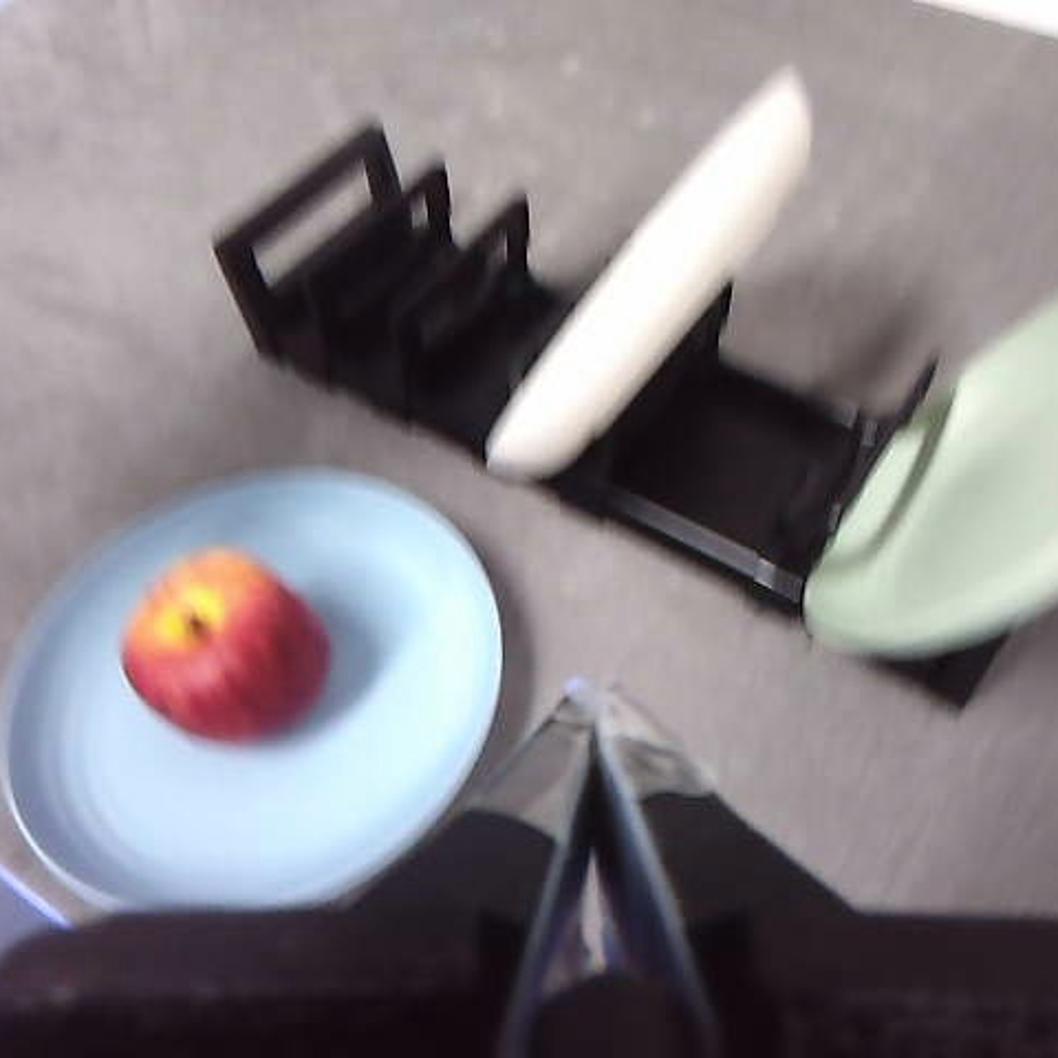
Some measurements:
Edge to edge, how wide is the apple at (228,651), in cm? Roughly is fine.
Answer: approx. 8 cm
